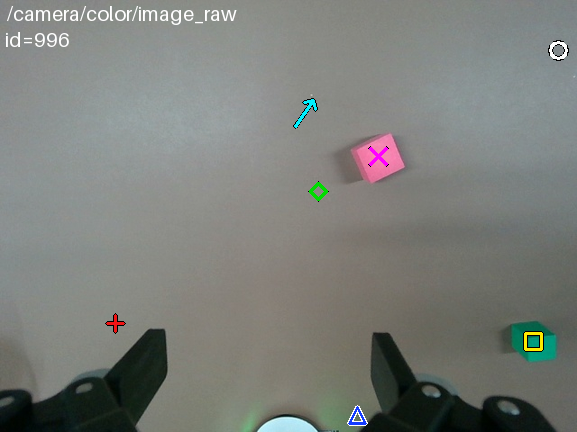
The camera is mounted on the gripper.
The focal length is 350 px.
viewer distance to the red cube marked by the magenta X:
0.548 m
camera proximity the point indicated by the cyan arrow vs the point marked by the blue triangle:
the point indicated by the cyan arrow
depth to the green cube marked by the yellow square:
0.625 m
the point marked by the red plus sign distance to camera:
0.688 m
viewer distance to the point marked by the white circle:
0.563 m
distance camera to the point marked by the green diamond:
0.622 m
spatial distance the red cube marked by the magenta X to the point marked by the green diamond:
0.125 m
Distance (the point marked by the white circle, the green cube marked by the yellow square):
0.499 m
